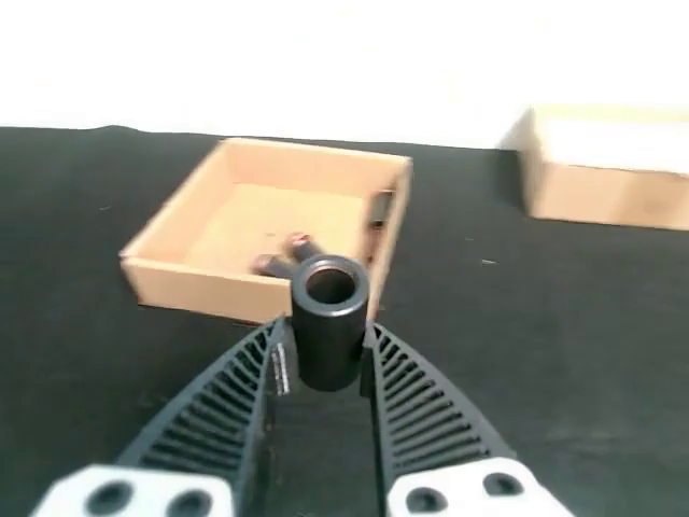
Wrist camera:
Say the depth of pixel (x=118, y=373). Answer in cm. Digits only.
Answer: 29.0
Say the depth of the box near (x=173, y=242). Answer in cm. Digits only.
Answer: 34.2
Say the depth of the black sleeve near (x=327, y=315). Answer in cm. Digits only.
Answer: 10.7
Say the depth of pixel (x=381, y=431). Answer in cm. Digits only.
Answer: 9.0
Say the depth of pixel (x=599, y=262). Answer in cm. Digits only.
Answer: 35.6
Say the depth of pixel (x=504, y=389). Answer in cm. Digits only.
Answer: 27.6
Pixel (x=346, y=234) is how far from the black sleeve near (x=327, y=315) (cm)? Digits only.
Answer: 27.6
